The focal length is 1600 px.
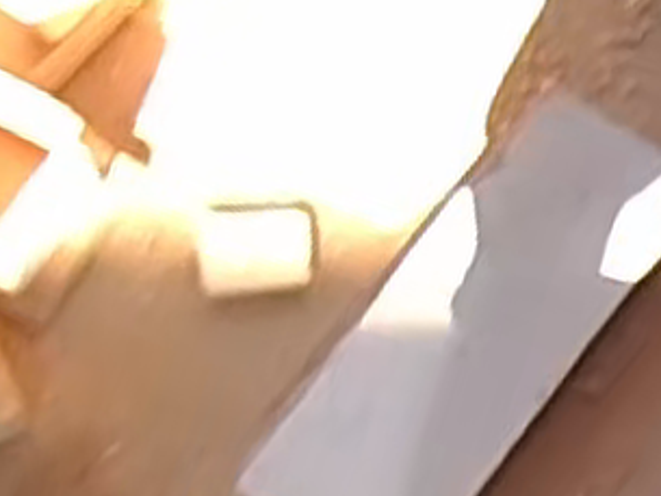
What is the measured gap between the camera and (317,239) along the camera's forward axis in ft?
1.919

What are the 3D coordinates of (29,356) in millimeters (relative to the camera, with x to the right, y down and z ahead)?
(-106, 39, 578)

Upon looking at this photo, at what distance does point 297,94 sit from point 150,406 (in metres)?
0.133

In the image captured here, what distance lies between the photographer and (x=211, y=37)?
2.059ft

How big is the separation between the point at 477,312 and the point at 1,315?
0.554ft

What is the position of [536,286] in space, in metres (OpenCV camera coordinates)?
(0.072, 0.014, 0.558)

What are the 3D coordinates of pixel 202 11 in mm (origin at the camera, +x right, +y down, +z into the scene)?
(-49, -91, 630)

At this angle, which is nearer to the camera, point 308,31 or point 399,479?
point 399,479

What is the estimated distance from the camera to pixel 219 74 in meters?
0.621

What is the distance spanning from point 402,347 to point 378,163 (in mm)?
82

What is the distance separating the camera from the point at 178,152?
60.7 cm

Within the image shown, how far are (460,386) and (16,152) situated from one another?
181 mm

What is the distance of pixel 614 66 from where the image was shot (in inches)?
23.79

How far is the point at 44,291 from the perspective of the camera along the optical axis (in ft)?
1.906

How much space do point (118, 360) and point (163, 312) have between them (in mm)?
23

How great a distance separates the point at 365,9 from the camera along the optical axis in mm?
629

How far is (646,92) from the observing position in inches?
23.61

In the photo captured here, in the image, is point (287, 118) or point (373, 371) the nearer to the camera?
point (373, 371)

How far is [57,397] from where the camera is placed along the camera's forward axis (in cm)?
57.3

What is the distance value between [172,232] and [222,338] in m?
0.045
